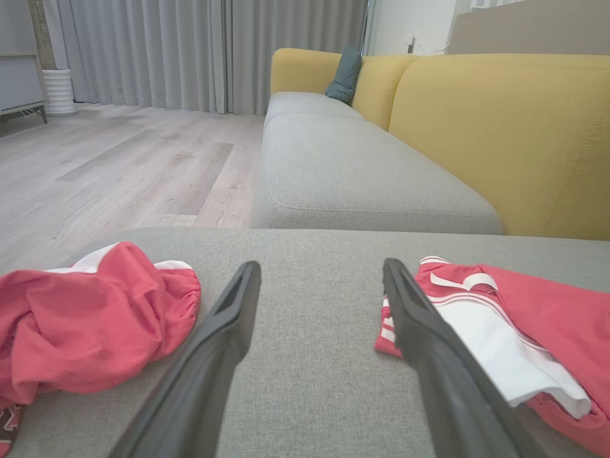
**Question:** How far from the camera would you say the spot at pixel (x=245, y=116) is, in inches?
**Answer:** Around 134 in.

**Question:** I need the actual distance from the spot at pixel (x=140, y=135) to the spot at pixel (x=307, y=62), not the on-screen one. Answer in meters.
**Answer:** Roughly 1.44 m.

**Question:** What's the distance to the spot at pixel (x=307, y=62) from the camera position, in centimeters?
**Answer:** Approximately 259 cm.

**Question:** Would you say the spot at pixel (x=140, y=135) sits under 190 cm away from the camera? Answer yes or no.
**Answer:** no

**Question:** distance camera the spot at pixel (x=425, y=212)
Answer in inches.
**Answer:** About 26 in from the camera.

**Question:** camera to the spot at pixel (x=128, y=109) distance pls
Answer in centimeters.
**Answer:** About 331 cm.

